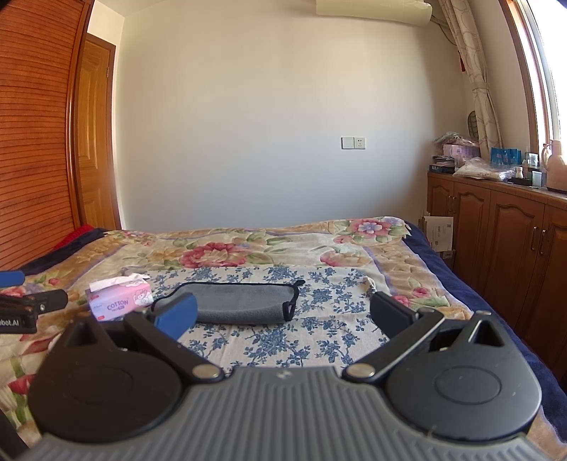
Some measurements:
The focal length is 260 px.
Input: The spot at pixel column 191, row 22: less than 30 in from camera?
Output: no
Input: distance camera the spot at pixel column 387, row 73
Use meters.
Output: 1.597
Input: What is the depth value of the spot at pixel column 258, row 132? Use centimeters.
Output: 178.9
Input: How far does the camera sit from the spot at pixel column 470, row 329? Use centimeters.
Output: 6.4
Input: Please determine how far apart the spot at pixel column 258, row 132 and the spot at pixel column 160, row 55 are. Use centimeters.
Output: 114.2
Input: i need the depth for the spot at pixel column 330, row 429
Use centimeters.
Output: 3.8
